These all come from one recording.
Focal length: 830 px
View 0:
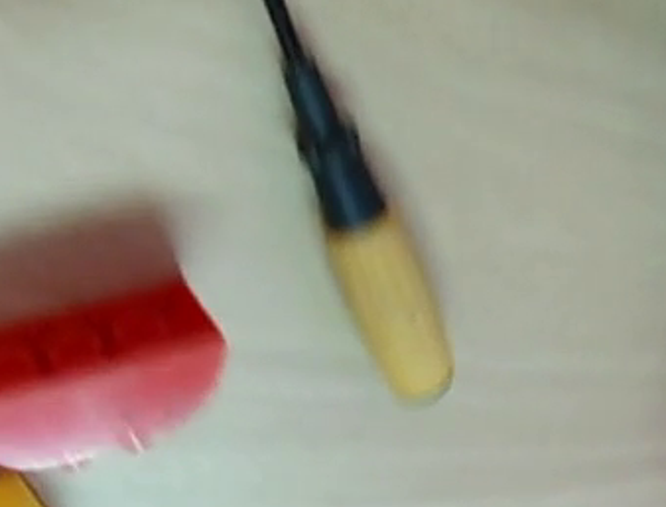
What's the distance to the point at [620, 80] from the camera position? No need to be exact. ~240 mm.
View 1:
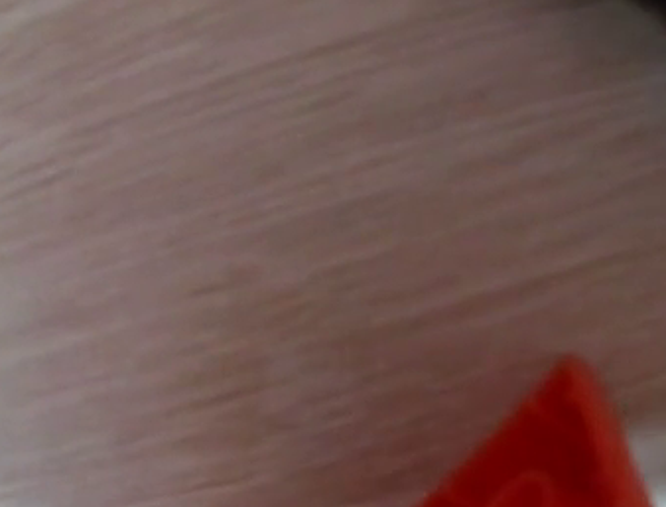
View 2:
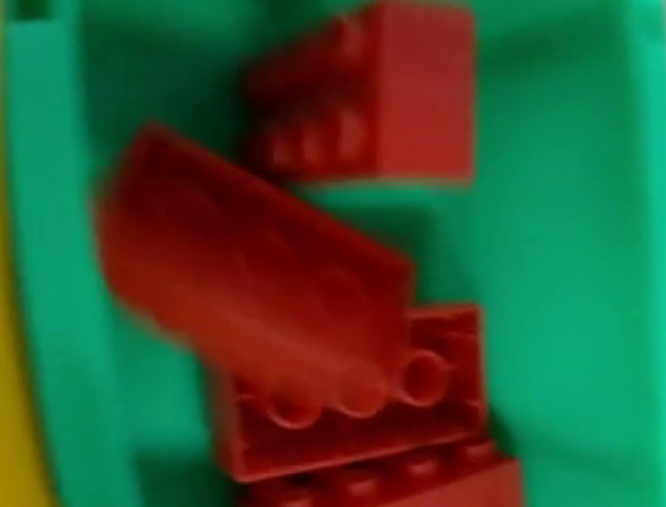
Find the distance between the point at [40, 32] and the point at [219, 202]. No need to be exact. ~60 mm.
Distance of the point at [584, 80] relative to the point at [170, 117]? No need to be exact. ~89 mm.
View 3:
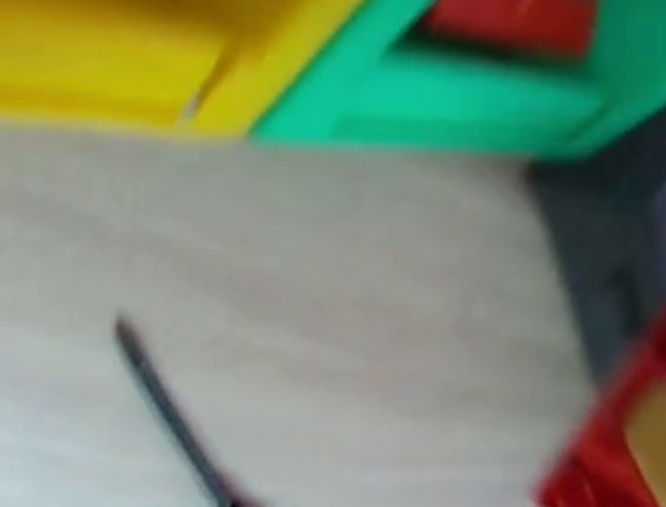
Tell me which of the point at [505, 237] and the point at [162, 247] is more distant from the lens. The point at [505, 237].
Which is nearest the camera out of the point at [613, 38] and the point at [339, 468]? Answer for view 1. The point at [613, 38].
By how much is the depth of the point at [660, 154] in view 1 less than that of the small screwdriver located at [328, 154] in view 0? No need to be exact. 104 mm.
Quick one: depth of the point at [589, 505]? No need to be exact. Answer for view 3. ~190 mm.
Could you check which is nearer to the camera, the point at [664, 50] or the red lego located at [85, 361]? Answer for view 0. The red lego located at [85, 361].
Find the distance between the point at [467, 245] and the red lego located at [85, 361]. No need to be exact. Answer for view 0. ~116 mm.
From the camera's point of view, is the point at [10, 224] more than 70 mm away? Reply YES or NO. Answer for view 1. YES.
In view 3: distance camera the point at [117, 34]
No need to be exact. ~145 mm.
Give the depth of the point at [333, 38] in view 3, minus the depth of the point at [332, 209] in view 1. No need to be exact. 60 mm.
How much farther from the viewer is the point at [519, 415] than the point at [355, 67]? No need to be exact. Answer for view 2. ~40 mm.
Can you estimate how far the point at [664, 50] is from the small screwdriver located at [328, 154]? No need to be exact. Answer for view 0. ~126 mm.
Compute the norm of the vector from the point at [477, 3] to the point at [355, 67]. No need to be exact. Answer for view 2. ~50 mm.
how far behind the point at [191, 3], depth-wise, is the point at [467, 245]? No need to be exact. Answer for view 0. ~61 mm.
